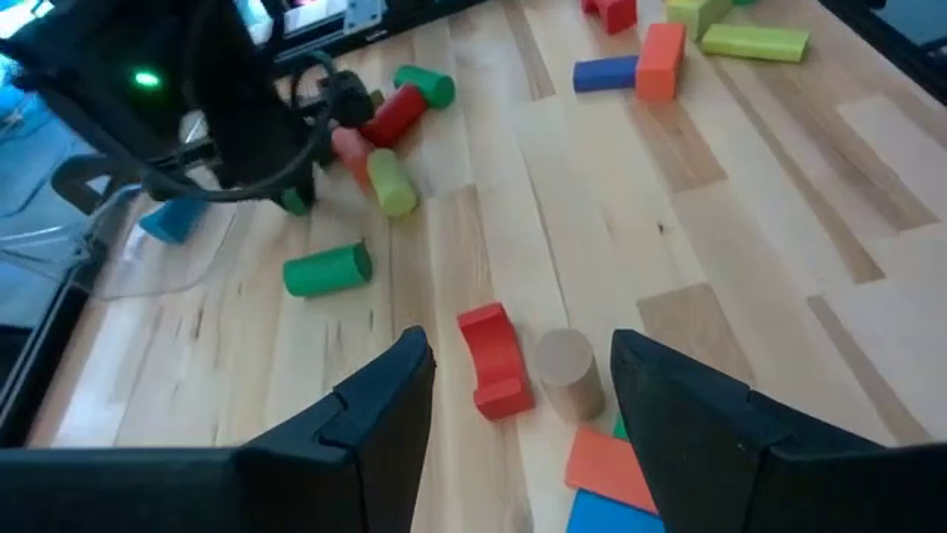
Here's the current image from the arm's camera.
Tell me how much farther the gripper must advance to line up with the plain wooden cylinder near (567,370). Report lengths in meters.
Estimated 0.101 m.
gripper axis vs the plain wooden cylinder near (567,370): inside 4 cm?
nope
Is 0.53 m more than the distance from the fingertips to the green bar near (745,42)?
yep
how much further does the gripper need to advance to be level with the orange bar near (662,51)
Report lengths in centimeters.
Roughly 32.0 cm ahead of the tips.
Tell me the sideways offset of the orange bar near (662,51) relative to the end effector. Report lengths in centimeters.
From here, 13.5 cm right.
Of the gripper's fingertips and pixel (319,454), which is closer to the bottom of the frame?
Pixel (319,454) is nearer the bottom of the frame than the gripper's fingertips.
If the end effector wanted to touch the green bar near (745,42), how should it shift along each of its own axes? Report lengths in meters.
Shift 0.202 m right, 0.098 m up and 0.324 m forward.
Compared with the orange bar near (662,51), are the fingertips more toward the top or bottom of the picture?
The fingertips are closer to the bottom edge than the orange bar near (662,51).
